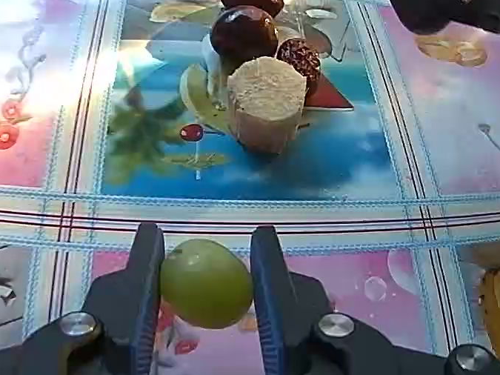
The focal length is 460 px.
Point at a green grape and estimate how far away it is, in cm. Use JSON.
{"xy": [205, 283], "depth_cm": 9.9}
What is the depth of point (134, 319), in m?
0.078
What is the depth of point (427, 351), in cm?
13.6
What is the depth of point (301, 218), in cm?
16.5
